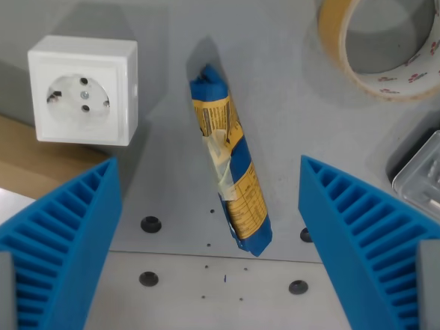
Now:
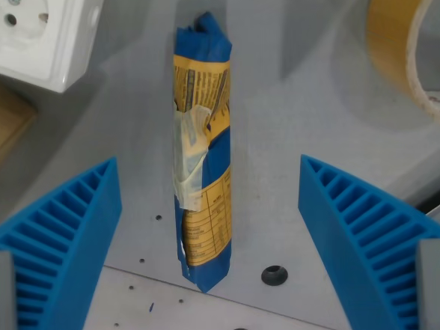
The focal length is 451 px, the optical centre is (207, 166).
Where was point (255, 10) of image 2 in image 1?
[239, 53]
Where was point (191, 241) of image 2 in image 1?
[237, 221]
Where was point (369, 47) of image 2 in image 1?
[327, 55]
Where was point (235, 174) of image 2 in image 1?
[258, 167]
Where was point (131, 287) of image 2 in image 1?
[206, 266]
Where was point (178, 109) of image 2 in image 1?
[203, 135]
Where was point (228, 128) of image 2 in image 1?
[243, 136]
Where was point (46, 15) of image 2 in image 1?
[107, 101]
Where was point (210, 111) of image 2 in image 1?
[225, 130]
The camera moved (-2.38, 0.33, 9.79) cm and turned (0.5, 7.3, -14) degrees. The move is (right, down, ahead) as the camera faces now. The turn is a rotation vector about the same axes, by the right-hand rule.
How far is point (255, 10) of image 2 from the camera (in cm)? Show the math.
In image 1: (239, 53)
Lens distortion: small
Corrected for the turn = (239, 53) rotated by (-0.5, -7.3, 14) degrees = (208, 62)
Parallax in y = 62 - 10 = 52 px
Pixels from centre = 62 - 166 = -104 px
Depth = (focal length * move down - pixels from centre * move ahead) / parallax = (451 * 0.33 - (-104) * 9.79) / 52 = (148.83 - (-1018.16)) / 52 = 1166.99 / 52 = 22.4 cm
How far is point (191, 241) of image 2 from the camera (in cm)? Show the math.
In image 1: (237, 221)
Lens distortion: small
Corrected for the turn = (237, 221) rotated by (-0.5, -7.3, 14) degrees = (165, 224)
Parallax in x = 165 - 191 = -26 px
Pixels from centre = 165 - 207 = -42 px
Depth = (focal length * move right - pixels from centre * move ahead) / parallax = (451 * (-2.38) - (-42) * 9.79) / (-26) = (-1073.38 - (-411.18)) / (-26) = -662.2 / (-26) = 25.5 cm
